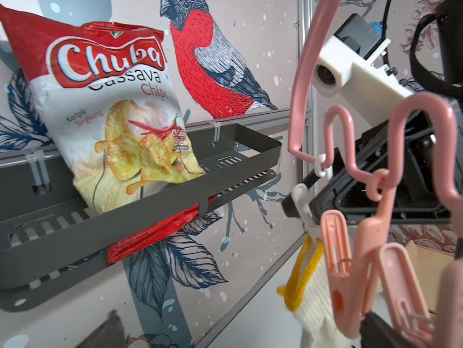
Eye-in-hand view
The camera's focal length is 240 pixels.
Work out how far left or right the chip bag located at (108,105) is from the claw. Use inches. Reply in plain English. Maybe 5.4 inches to the left.
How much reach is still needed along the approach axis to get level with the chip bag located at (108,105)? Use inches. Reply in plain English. Approx. 7.7 inches.
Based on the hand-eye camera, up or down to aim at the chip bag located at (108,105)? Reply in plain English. Up, toward the chip bag located at (108,105).
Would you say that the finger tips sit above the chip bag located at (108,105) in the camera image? No.
